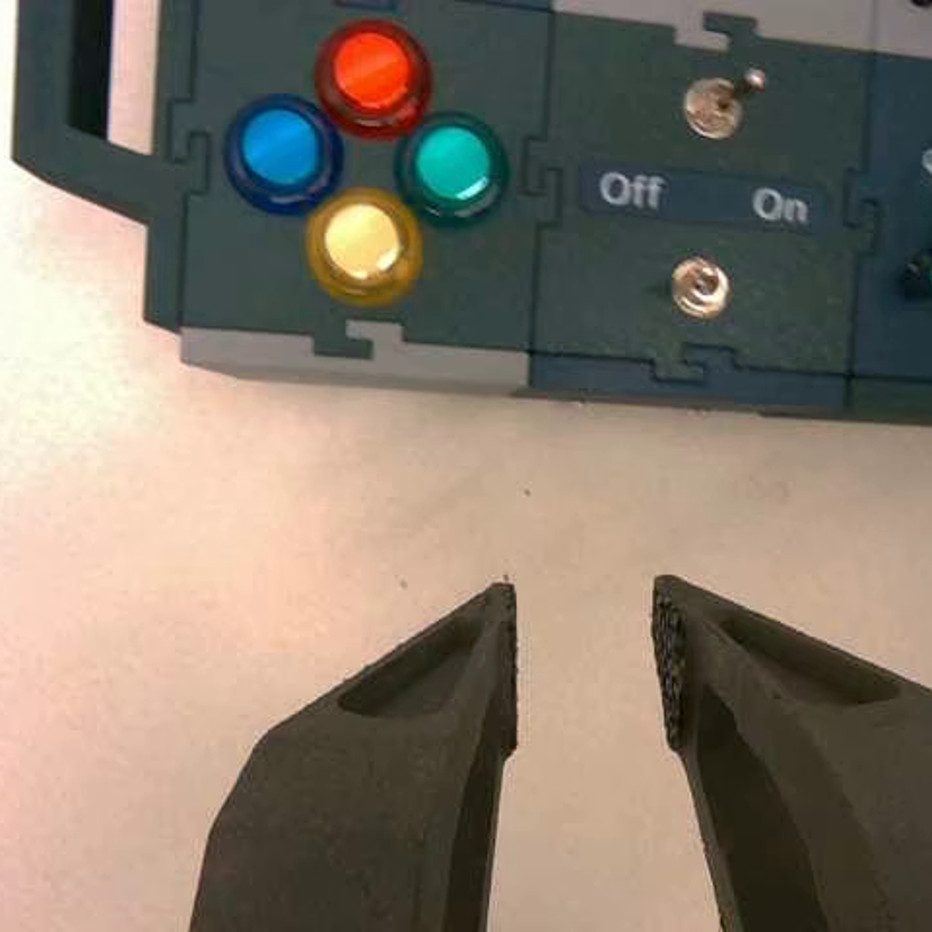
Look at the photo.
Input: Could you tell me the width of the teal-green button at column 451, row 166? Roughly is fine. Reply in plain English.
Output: Around 30 millimeters across.
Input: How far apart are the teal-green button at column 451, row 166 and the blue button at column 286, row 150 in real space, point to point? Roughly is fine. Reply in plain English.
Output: Approximately 45 millimeters.
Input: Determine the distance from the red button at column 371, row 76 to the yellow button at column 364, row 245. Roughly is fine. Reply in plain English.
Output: Close to 46 millimeters.
